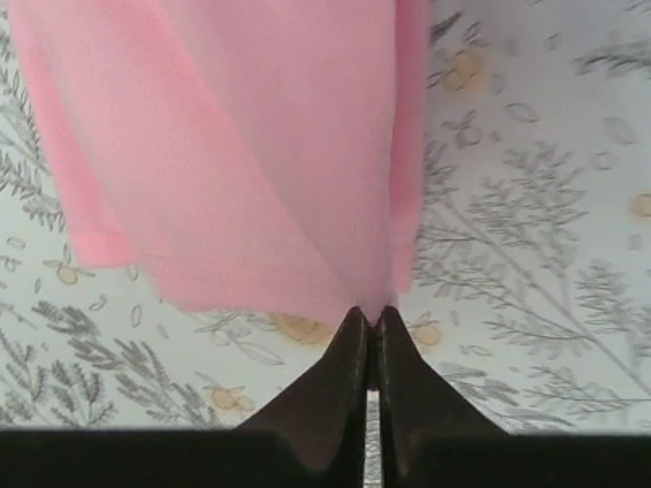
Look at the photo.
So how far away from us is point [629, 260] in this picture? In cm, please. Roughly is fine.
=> 22 cm
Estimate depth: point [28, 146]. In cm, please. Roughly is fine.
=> 26 cm
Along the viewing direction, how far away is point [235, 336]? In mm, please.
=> 282 mm
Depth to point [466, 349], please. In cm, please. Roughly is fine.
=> 25 cm
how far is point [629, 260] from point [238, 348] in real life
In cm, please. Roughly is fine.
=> 17 cm
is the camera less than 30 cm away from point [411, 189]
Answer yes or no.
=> yes
